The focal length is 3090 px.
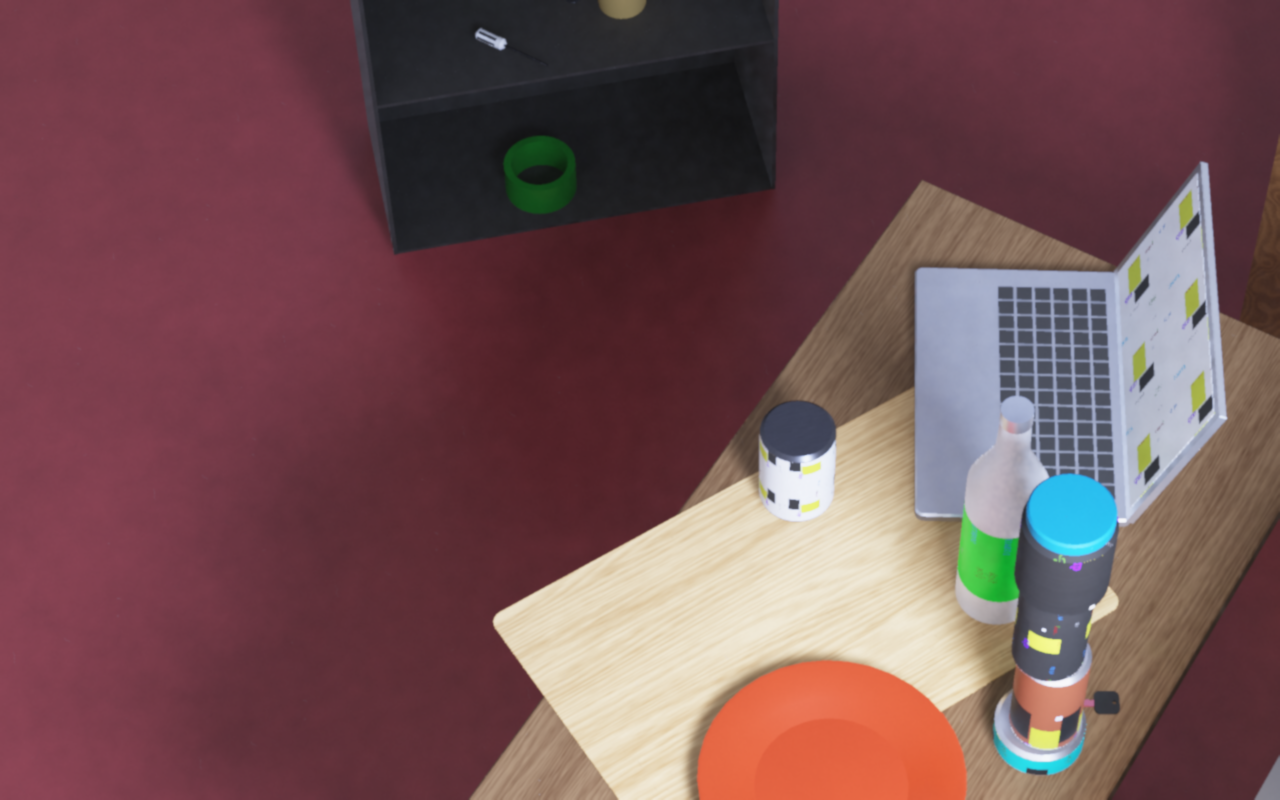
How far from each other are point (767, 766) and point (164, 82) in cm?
179.2

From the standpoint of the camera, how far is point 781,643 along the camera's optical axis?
9.758 feet

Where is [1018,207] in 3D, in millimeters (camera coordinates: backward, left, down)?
(-4131, -506, -257)

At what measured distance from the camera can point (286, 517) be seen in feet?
12.681

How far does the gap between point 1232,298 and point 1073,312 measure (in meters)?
0.909

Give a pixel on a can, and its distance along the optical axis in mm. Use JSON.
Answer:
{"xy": [797, 460], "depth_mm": 2969}

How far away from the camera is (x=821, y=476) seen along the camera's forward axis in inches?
118.17

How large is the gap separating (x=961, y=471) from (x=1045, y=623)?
41.1cm

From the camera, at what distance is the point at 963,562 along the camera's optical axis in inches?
115.60

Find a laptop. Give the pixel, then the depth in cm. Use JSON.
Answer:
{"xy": [1076, 362], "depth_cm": 314.7}

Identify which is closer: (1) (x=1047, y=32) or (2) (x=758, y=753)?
(2) (x=758, y=753)

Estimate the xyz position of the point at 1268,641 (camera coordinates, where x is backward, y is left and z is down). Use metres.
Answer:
(-3.724, -0.757, 0.291)

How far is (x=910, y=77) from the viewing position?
4272 mm

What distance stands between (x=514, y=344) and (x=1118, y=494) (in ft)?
3.827

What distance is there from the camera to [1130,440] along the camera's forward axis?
307.0cm

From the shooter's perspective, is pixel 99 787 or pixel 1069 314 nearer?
pixel 1069 314

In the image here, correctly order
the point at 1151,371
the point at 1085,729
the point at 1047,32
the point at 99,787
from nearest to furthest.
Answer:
the point at 1085,729, the point at 1151,371, the point at 99,787, the point at 1047,32

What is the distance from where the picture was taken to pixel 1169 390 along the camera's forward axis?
9.868ft

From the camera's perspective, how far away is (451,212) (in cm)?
414.3
